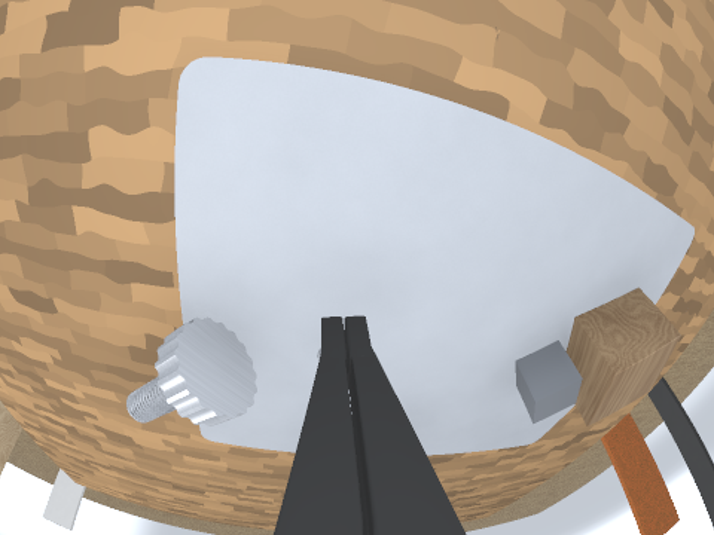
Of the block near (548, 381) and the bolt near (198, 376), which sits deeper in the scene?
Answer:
The block
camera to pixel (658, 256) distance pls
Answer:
16.0 cm
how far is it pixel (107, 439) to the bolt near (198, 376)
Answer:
23.1 cm
